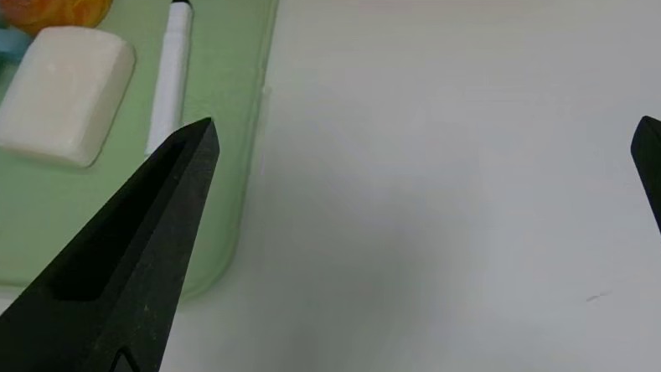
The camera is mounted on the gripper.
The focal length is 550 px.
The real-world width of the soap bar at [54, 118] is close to 6cm.
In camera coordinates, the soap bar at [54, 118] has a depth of 32cm.
